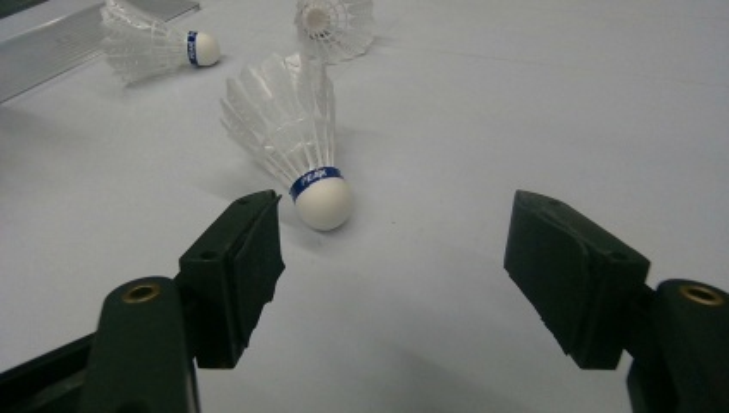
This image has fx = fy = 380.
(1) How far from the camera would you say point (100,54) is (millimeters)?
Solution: roughly 358 mm
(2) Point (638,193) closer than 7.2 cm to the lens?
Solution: nope
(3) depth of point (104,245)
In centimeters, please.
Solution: roughly 18.4 cm
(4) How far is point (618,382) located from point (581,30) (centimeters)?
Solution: roughly 27.8 cm
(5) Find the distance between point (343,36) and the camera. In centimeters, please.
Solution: roughly 31.4 cm
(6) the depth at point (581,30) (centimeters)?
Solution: roughly 29.4 cm
